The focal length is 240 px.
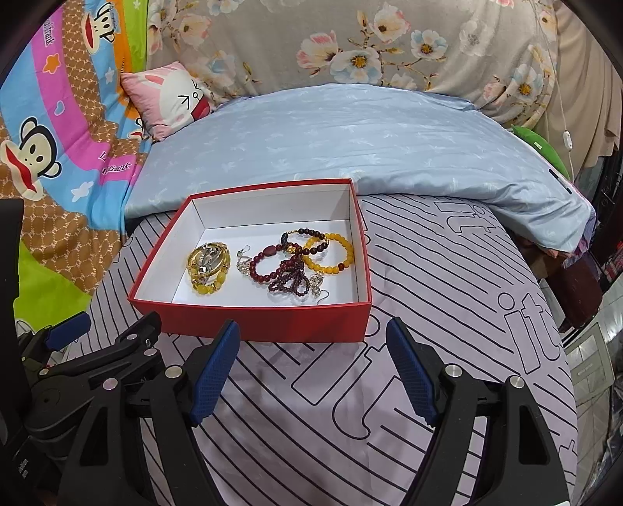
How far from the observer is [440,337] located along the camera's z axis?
0.20m

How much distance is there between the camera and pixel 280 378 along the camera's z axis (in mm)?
197

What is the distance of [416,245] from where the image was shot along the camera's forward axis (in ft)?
0.95

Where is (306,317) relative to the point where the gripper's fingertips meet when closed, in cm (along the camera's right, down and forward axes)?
(-0.6, 0.5, 4.9)

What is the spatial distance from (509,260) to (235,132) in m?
0.68

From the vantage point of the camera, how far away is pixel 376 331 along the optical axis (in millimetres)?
220

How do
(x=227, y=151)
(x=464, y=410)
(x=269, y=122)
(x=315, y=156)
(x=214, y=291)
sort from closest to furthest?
(x=464, y=410) → (x=214, y=291) → (x=315, y=156) → (x=227, y=151) → (x=269, y=122)

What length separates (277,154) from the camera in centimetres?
42.9

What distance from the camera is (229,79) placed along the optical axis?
0.80m

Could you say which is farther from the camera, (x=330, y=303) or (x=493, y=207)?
(x=493, y=207)

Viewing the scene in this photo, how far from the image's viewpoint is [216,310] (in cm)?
17.7

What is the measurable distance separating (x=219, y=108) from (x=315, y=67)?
0.45 metres

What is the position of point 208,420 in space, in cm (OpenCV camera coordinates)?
(-9.5, 14.4, 16.9)

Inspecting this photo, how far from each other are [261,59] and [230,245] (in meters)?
0.94

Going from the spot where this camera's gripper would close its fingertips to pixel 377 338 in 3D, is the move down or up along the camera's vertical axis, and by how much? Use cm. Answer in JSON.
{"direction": "down", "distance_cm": 3.6}

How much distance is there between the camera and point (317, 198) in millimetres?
311

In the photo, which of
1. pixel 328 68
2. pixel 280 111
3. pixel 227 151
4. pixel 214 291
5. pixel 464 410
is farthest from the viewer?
pixel 328 68

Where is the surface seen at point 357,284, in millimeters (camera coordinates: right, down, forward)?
(46, 23, 248)

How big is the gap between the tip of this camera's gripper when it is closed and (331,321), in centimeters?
5.7

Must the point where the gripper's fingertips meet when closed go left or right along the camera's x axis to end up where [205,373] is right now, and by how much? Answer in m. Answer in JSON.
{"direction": "left", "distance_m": 0.041}

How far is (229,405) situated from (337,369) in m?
0.10

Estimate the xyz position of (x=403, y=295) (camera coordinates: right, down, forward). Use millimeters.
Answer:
(96, 36, 243)

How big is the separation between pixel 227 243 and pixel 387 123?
514mm

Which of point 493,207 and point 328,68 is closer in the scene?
point 493,207

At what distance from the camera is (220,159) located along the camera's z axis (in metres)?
0.45

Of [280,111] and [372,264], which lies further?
[280,111]

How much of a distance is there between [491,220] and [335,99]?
0.71m
